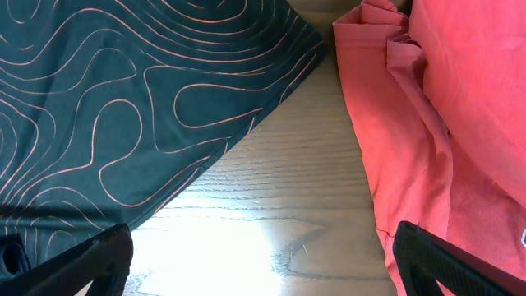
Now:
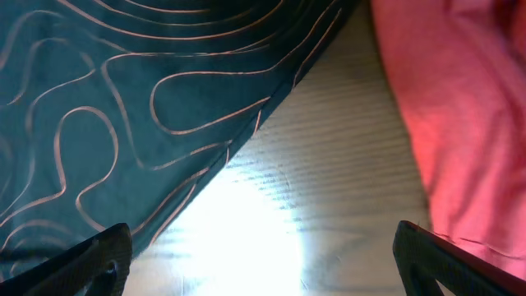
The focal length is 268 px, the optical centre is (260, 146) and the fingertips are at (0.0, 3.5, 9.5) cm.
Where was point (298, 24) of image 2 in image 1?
[287, 61]
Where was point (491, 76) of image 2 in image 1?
[414, 113]
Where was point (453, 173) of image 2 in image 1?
[390, 181]
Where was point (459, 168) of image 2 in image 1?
[394, 177]
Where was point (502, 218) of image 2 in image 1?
[424, 218]
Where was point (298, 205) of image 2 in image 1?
[274, 196]
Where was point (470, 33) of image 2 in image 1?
[399, 81]
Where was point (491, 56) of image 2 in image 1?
[413, 98]
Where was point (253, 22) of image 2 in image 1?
[256, 56]
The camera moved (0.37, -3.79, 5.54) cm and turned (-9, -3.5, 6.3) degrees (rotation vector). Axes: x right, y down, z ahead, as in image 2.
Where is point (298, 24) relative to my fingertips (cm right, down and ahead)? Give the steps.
Same point in image 1: (287, 61)
Lens distortion: small, but the parallax is too slight for a reliable depth
Depth by eye ~ 15.8 cm
Right of the camera = (x - centre x) * depth / focal length = (298 - 260) * 15.8 / 268 = 2.2 cm
Down from the camera = (y - centre y) * depth / focal length = (24 - 146) * 15.8 / 268 = -7.2 cm
Offset = (right, down, depth) - fingertips = (2.2, -7.2, 15.8) - (0.0, 3.5, 9.5) = (2.2, -10.7, 6.3) cm
Would the fingertips close on that exact spot? no
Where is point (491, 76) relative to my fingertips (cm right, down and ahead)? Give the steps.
Same point in image 1: (414, 113)
Lens distortion: small
Without the rotation = (414, 113) rotated by (9, 3.5, -6.3) degrees = (436, 48)
Shift in x = 436 - 491 = -55 px
Pixels from centre = 436 - 260 = 176 px
Depth = (focal length * move right - pixels from centre * move ahead) / shift = (268 * 0.37 - 176 * 5.54) / (-55) = (99.16 - 975.04) / (-55) = -875.88 / (-55) = 15.9 cm
Right of the camera ~ 13.9 cm
Down from the camera ~ -4.2 cm
Offset = (right, down, depth) - fingertips = (13.9, -4.2, 15.9) - (0.0, 3.5, 9.5) = (13.9, -7.7, 6.4) cm
Would the fingertips close on that exact spot? no
